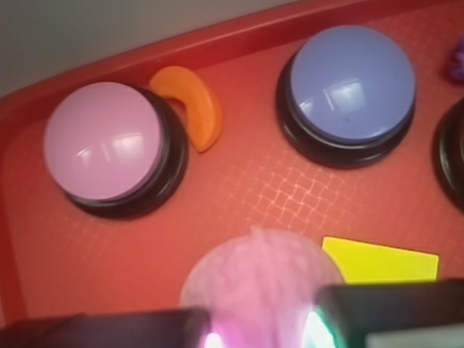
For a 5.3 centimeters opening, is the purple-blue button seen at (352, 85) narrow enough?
Nope

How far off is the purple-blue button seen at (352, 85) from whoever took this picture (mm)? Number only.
197

